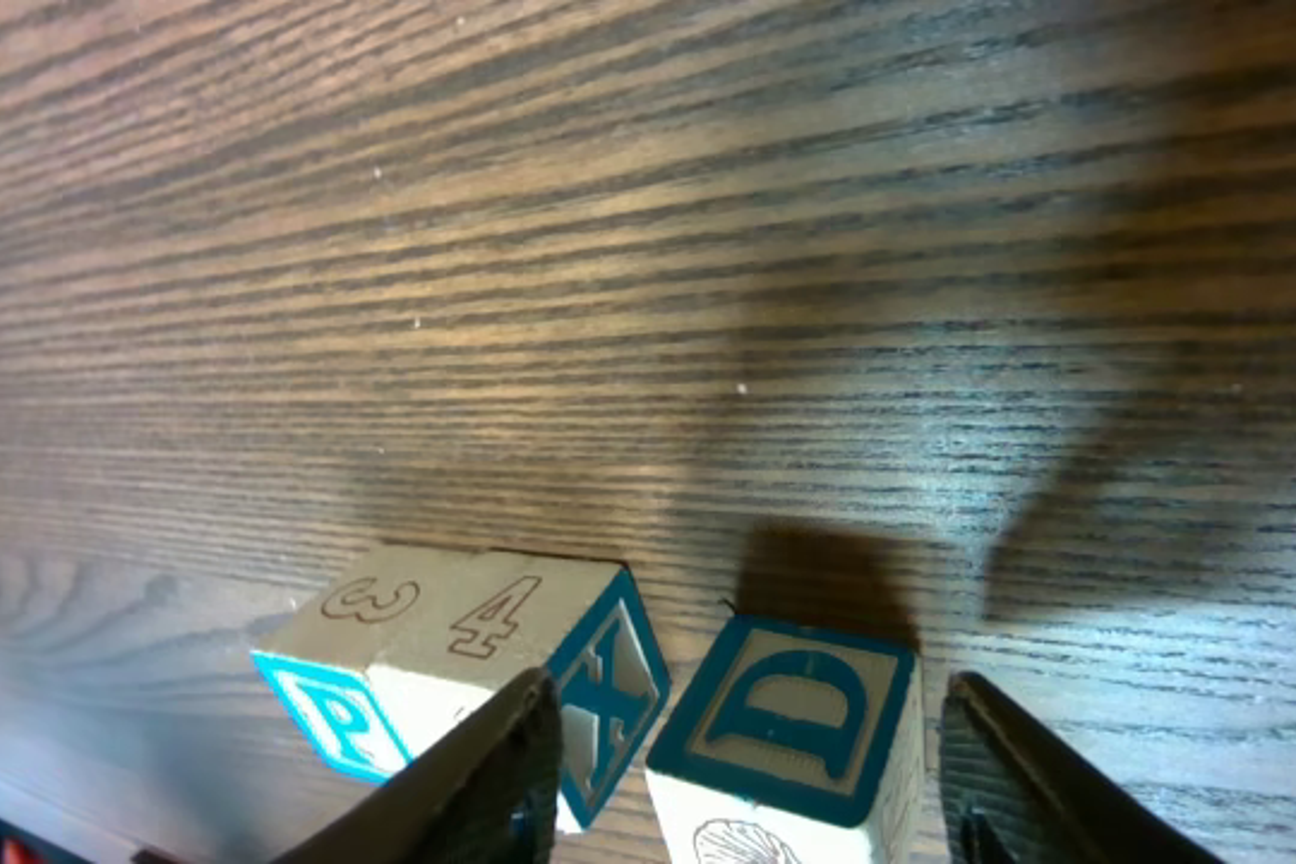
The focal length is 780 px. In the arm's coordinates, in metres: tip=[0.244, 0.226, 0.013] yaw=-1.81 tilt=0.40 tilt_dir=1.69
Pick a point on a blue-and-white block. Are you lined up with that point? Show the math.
Blue-and-white block: at (788, 752)
Where the gripper would land: (806, 588)
Gap right in the image ≈ 0.006 m (measured in the arm's xy plane; from this camera angle, the point appears left of the landing spot)
Gap up in the image ≈ -0.007 m
Image right, in the arm's axes = (cos(yaw), sin(yaw)) = (cos(-1.81), sin(-1.81)) = (-0.237, -0.972)
Image up, in the arm's axes = (-sin(yaw), cos(yaw)) = (0.972, -0.237)
Move = gap right × image right + gap up × image up = 0.006 × (-0.237, -0.972) + (-0.007) × (0.972, -0.237) = (-0.008, -0.004) m
Goal = tip + move = (0.244, 0.226) + (-0.008, -0.004) = (0.236, 0.222) m
Length of the move = √((-0.008)² + (-0.004)²) = 0.009 m
Lined up (within 0.02 m)? 0.009 < 0.02, so yes
